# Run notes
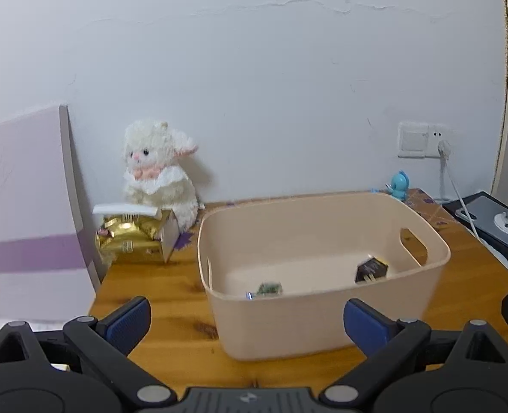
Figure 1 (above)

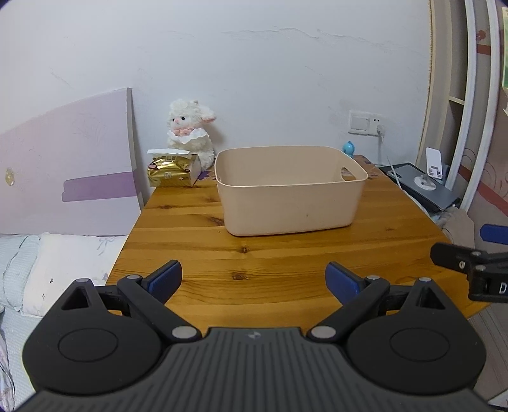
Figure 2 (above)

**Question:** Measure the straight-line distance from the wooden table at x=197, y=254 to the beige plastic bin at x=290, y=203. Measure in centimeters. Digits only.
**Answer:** 19.4

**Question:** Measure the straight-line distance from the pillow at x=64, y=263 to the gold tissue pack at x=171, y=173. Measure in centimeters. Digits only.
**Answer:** 60.6

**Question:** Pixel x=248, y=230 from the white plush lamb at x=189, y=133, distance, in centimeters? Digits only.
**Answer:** 40.5

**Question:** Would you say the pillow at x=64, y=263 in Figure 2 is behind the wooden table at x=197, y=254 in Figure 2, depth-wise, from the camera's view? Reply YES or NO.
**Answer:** YES

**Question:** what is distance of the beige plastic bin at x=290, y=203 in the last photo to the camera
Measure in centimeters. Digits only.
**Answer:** 40.9

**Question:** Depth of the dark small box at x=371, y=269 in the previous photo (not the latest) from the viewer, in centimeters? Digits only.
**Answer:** 44.8

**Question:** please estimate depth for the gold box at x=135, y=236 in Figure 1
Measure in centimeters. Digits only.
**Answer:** 54.4

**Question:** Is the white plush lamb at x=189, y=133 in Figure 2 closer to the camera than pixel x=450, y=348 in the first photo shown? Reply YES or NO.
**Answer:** NO

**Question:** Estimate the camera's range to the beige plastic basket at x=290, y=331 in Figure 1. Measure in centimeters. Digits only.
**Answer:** 31.3

